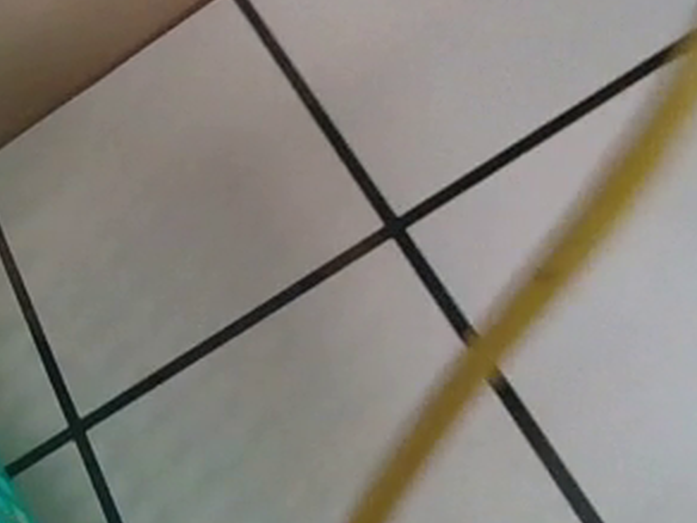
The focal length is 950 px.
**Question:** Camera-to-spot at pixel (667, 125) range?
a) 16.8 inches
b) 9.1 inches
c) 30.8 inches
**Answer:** b

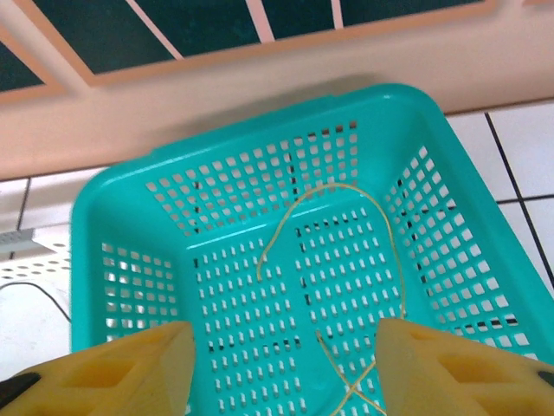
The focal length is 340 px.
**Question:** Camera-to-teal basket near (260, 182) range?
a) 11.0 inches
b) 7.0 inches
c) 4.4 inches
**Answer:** a

